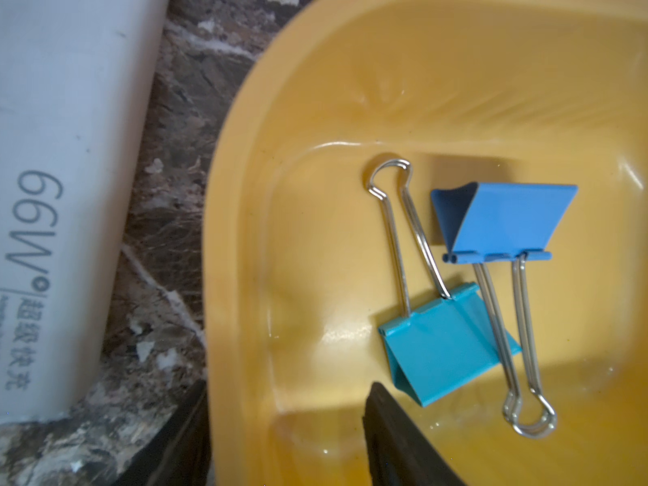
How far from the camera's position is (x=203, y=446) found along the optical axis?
77 millimetres

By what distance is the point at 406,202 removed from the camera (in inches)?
4.97

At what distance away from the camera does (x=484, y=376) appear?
0.512 ft

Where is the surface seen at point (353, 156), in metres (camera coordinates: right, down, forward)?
(0.012, -0.035, 0.118)

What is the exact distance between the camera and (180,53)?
9.5 cm

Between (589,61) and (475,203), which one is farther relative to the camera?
(475,203)

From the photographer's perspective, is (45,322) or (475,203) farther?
(475,203)

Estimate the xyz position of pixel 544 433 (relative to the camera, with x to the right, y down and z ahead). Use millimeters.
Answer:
(112, 92, 157)

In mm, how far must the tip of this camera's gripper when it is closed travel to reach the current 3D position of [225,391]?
43

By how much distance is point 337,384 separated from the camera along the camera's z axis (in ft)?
0.421

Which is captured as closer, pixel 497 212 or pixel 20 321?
pixel 20 321

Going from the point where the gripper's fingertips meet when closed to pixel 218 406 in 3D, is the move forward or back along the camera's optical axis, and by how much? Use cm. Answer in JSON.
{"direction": "back", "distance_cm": 3.7}

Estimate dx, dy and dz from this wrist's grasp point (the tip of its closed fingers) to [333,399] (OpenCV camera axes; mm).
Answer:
(16, 18, 34)

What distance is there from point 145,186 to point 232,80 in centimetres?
5.1

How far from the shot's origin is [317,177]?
0.115 meters

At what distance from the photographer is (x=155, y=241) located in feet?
0.322

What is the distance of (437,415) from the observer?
0.490 ft

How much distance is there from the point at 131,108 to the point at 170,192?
1.18 inches

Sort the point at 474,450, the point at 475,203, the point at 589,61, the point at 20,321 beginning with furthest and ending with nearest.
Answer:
the point at 474,450
the point at 475,203
the point at 589,61
the point at 20,321

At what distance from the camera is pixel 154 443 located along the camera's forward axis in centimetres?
6.3

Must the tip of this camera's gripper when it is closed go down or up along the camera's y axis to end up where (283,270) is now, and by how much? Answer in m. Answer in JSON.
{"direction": "up", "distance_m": 0.039}

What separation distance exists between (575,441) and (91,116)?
24.3cm

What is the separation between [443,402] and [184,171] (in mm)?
161

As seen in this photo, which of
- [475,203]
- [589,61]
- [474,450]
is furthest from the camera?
[474,450]

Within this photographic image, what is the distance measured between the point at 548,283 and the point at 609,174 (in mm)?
64

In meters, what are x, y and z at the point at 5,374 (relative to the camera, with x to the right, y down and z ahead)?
(-0.088, 0.034, 0.065)

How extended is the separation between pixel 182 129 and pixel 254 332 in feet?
0.262
